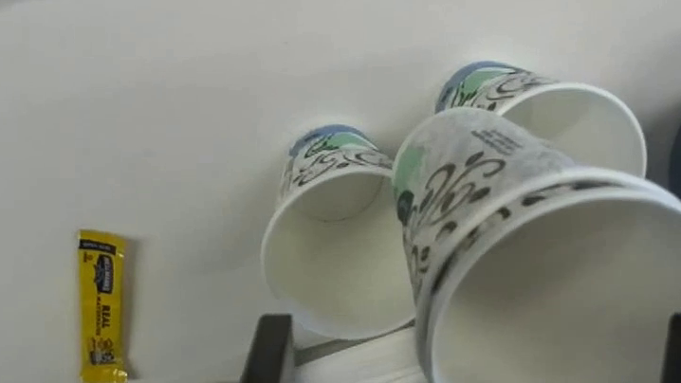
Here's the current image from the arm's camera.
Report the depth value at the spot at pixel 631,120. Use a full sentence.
The image puts the spot at pixel 631,120 at a depth of 0.297 m.
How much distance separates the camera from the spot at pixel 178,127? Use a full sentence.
From the viewpoint of this photo, the spot at pixel 178,127 is 0.393 m away.
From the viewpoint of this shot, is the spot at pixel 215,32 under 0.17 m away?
No
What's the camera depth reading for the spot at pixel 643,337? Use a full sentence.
The distance from the camera to the spot at pixel 643,337 is 0.205 m.
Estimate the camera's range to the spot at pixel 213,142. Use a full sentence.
Relative to the camera, the spot at pixel 213,142 sits at a depth of 0.398 m.
